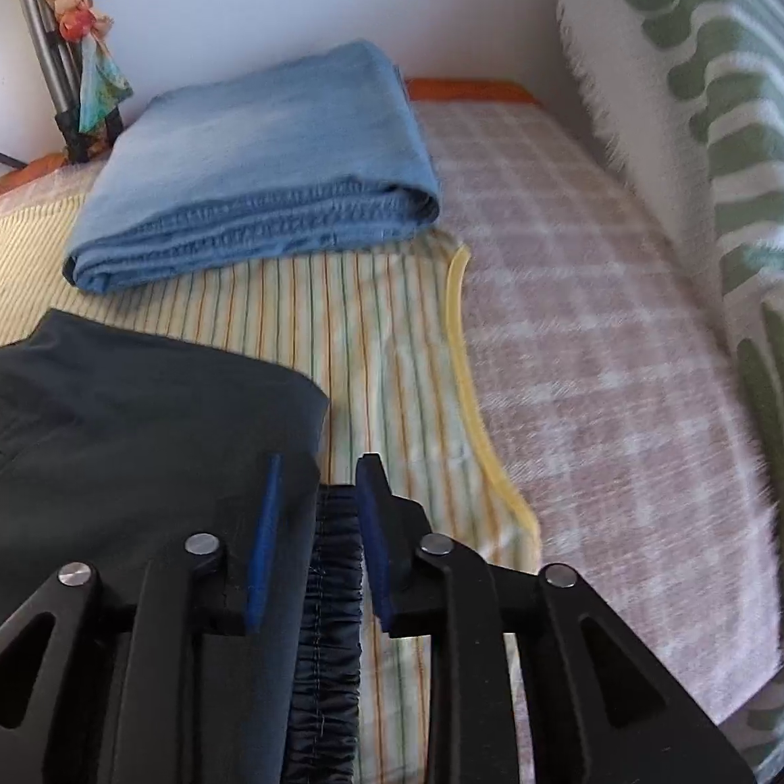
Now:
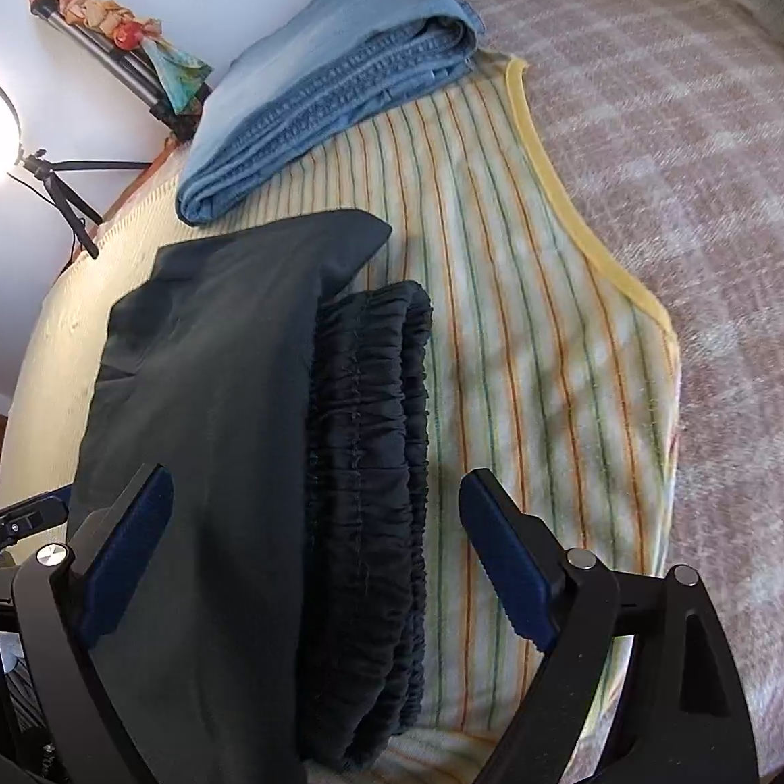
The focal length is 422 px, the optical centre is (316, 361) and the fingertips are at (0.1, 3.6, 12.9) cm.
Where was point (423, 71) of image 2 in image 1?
[375, 228]
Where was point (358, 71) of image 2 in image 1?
[316, 206]
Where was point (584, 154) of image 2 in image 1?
[498, 369]
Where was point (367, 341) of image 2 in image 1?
[330, 550]
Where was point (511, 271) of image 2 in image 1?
[421, 469]
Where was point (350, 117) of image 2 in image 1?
[288, 246]
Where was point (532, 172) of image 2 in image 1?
[453, 378]
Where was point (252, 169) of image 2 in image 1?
[167, 261]
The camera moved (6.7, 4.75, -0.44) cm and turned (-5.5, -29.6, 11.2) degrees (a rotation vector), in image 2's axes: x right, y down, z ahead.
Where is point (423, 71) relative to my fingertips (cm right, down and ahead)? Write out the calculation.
Same point in image 1: (375, 228)
Lens distortion: too large to triangulate
Estimated depth ≈ 19.1 cm
Right of the camera ≈ 6.0 cm
Down from the camera ≈ -16.4 cm
Offset = (right, down, depth) - fingertips = (6.0, -16.4, 19.1) - (0.1, 3.6, 12.9) = (5.9, -20.0, 6.2) cm
Is that point where the fingertips would close? no
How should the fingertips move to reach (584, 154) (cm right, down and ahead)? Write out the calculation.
Same point in image 1: (498, 369)
Lens distortion: too large to triangulate
Estimated depth ≈ 13.4 cm
Right of the camera ≈ 11.2 cm
Down from the camera ≈ -8.6 cm
Offset = (right, down, depth) - fingertips = (11.2, -8.6, 13.4) - (0.1, 3.6, 12.9) = (11.1, -12.2, 0.5) cm
Is that point where the fingertips would close? no
